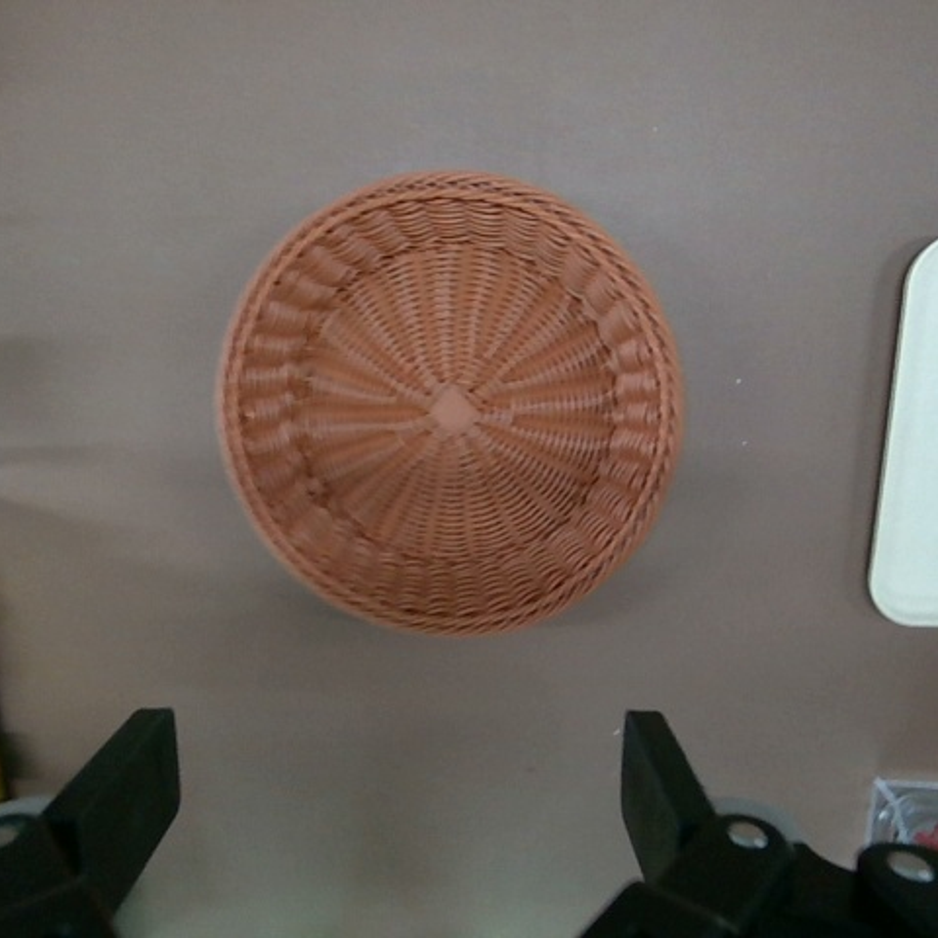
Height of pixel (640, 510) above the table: 5.9 cm
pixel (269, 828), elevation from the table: 0.0 cm
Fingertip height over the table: 38.1 cm
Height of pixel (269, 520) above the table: 5.1 cm
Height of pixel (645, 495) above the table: 6.0 cm
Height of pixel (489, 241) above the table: 1.7 cm
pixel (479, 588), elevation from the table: 3.7 cm
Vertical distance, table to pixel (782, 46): 0.0 cm
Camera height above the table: 52.9 cm
